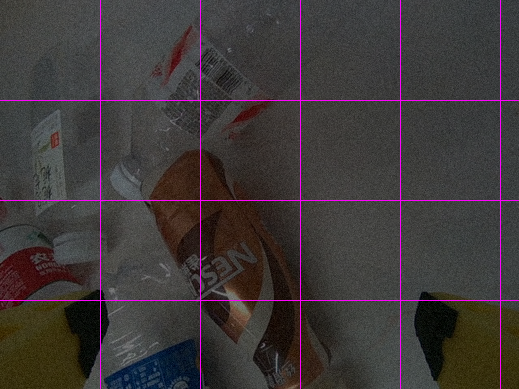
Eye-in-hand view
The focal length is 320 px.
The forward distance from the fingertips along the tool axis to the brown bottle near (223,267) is 2 inches.
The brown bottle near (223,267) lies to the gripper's left.
